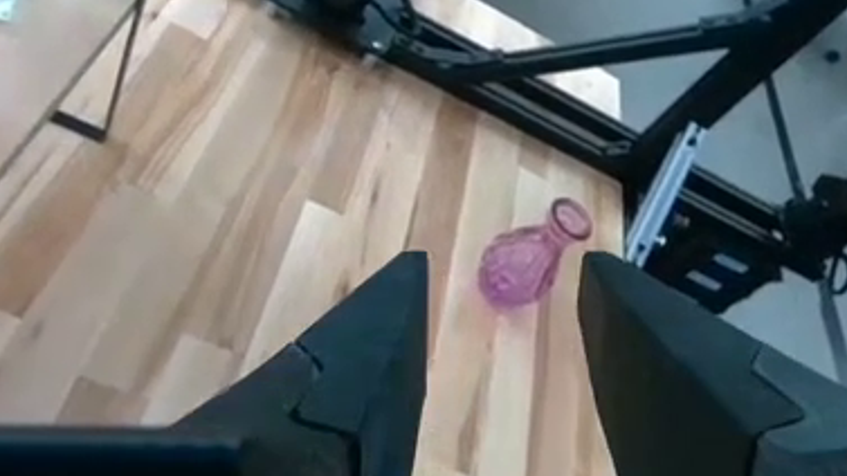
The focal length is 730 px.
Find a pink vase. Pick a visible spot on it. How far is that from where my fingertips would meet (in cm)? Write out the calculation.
Where the fingertips would meet: pixel (517, 286), depth: about 11.0 cm
Pink vase: pixel (526, 250), depth: about 58.0 cm
Ahead = object depth - fingertip depth = 58.0 - 11.0 = 47.0 cm
Right of the fingertips: about 5.1 cm
Down from the fingertips: about 5.4 cm
Distance = sqrt(ahead^2 + right^2 + down^2) = sqrt(47.0^2 + 5.1^2 + 5.4^2) = 47.6 cm
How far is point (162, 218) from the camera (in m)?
0.52
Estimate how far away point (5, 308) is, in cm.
43.0
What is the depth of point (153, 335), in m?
0.46
